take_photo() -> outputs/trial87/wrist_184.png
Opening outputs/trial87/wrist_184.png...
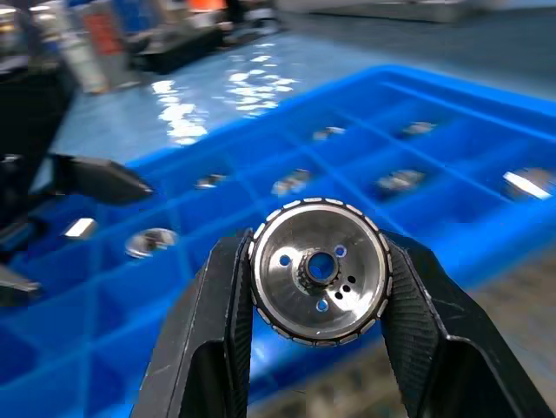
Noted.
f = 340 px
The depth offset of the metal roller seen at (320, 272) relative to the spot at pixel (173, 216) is -15.6 centimeters.
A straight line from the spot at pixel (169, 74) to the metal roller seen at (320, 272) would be 86.3 centimeters long.
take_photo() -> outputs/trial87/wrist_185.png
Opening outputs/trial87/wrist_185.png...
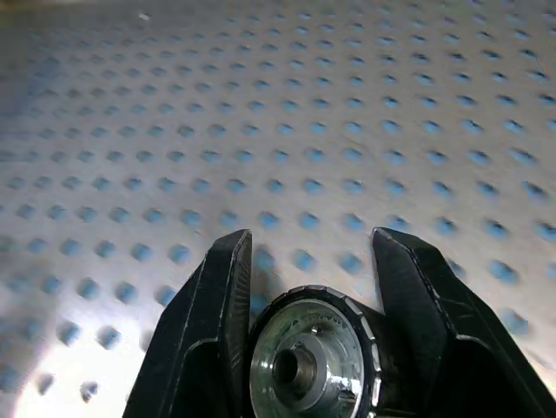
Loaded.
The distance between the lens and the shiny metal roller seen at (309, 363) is 7.1 centimeters.
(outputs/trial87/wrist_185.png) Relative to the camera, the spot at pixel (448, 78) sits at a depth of 15.1 centimeters.
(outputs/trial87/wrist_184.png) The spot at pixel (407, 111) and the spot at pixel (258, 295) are 24.8 centimeters apart.
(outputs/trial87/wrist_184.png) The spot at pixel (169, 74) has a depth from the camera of 83.1 centimeters.
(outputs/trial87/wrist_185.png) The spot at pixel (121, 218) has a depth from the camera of 13.8 centimeters.
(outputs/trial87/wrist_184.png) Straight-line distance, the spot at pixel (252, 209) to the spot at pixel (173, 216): 6.0 centimeters.
